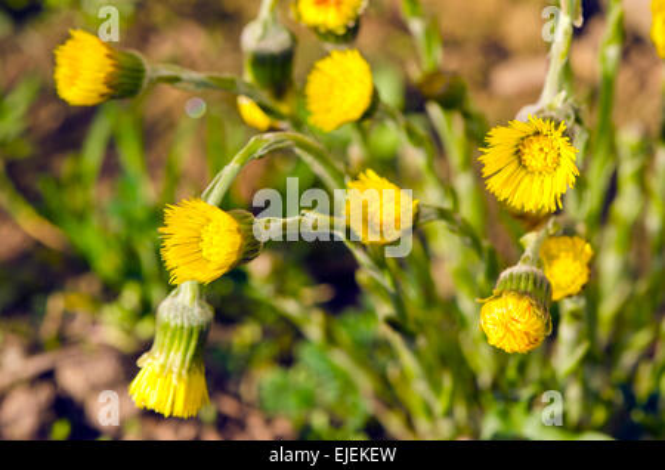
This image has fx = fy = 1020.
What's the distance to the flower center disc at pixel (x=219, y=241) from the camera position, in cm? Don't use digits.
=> eighteen centimetres
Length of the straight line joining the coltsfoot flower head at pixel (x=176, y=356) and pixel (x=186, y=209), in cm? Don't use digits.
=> three centimetres
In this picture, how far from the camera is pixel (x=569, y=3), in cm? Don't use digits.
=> eighteen centimetres
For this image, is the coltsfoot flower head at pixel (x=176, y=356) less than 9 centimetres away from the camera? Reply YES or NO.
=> NO
